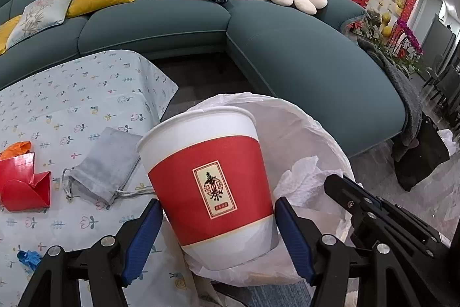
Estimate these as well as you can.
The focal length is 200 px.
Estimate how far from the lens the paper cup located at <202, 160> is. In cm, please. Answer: approx. 10.1 cm
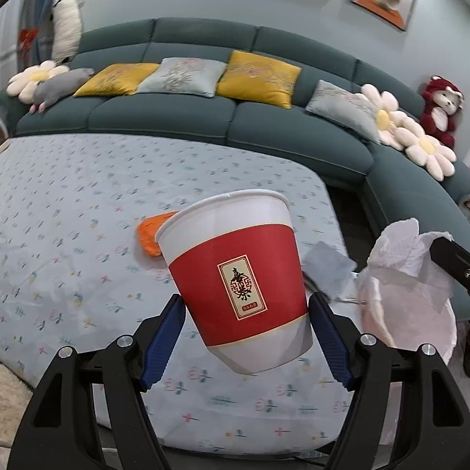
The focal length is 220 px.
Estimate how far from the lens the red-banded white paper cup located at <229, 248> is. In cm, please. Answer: approx. 10.1 cm
